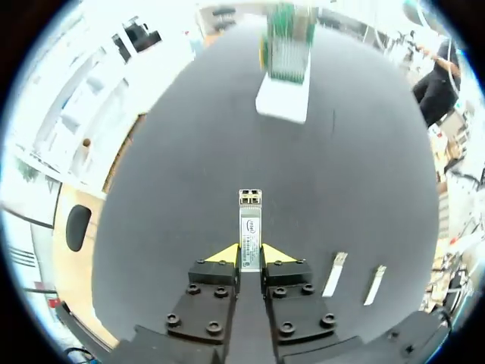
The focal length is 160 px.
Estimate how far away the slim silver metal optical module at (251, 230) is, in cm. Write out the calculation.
Real size ~ 1.5 cm
Edges: (239, 230), (261, 230)
Apparent size = 261 - 239 = 22 px
Distance from the camera = focal length * real size / apparent size = 160 * 1.5 / 22 = 10.9 cm
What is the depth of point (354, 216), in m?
0.177
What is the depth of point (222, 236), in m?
0.181
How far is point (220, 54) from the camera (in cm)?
30.0
